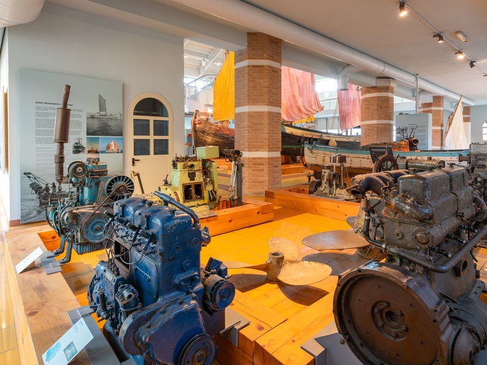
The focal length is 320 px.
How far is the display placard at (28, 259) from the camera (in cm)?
281.4
